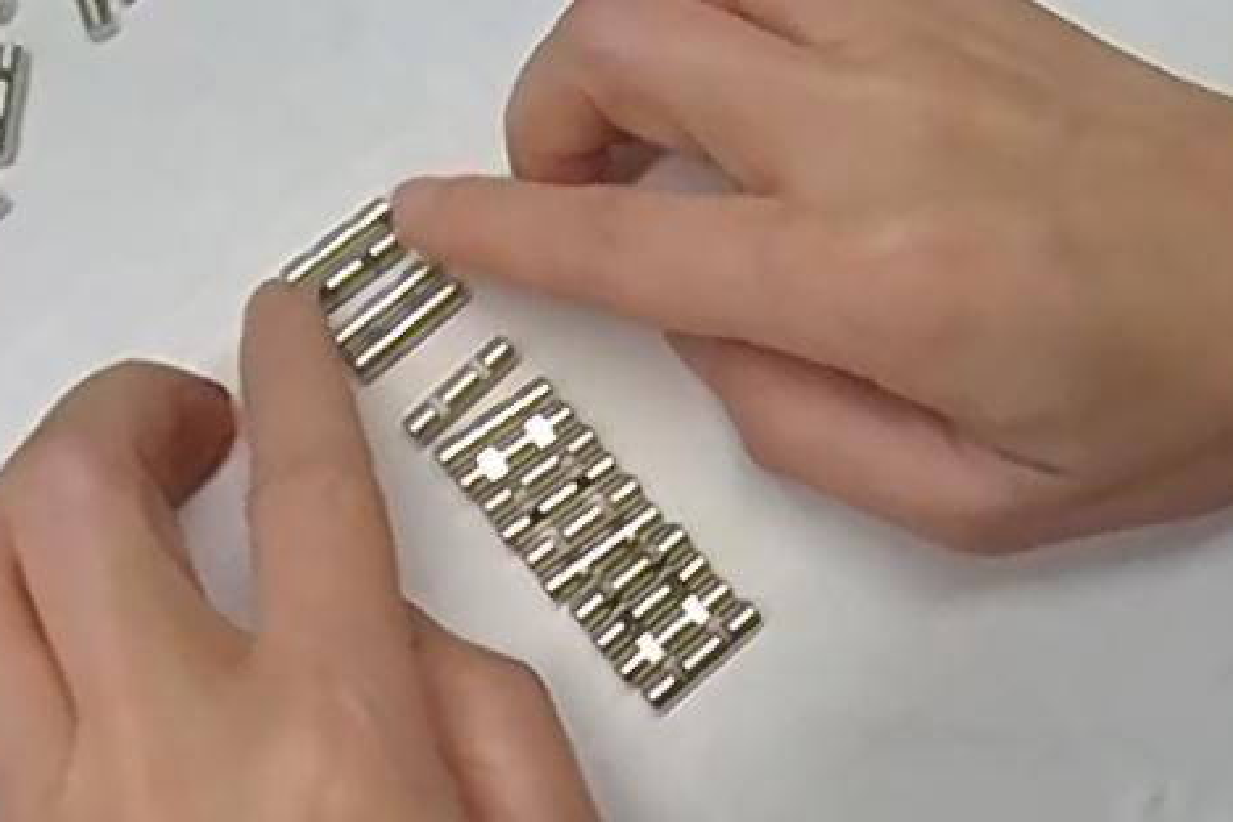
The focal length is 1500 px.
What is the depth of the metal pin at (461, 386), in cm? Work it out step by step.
Opposite edges: (410, 436), (513, 344)
True span ≈ 2.1 cm
Apparent span = √((513 − 410)² + (436 − 344)²) = 138 px
Distance = focal length × true span / apparent span = 1500 × 2.1 / 138 = 22.8 cm
